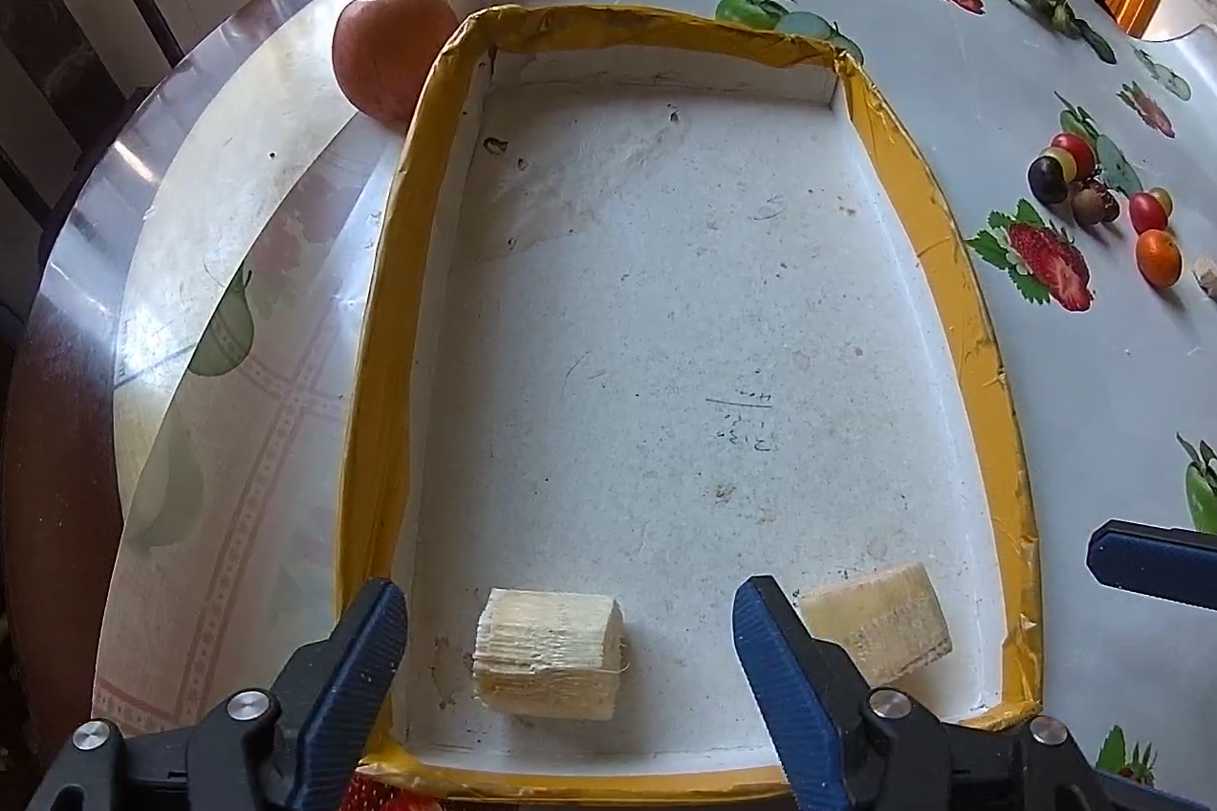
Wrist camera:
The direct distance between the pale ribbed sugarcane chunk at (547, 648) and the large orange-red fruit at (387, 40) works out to 0.257 m.
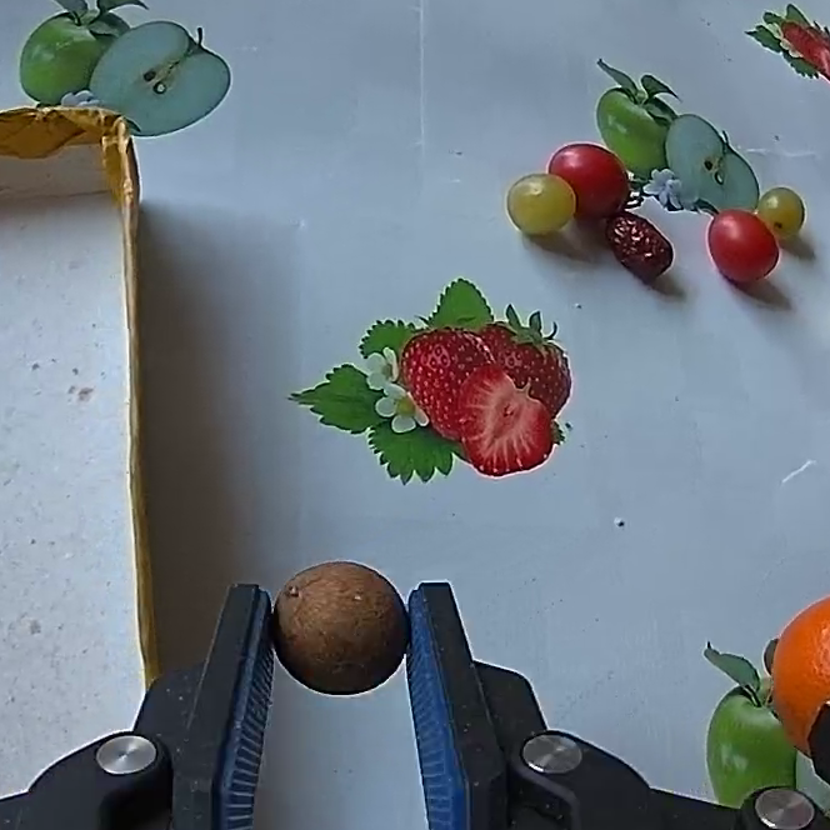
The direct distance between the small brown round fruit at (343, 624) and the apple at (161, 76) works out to 0.255 m.
